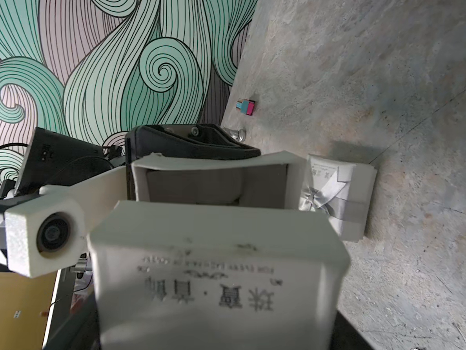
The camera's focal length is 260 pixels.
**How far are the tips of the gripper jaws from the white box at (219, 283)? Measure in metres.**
0.034 m

